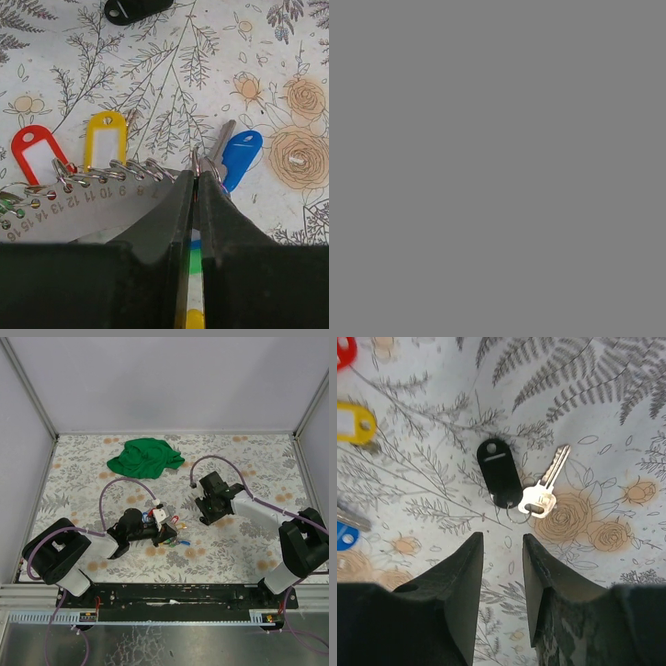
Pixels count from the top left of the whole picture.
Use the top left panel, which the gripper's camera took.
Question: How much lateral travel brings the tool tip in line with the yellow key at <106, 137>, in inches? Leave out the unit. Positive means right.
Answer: -2.0

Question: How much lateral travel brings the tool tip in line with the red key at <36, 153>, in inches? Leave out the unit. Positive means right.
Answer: -3.4

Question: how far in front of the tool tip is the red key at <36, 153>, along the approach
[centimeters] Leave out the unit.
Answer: 3.2

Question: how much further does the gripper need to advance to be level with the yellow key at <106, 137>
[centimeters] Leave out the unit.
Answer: 4.5

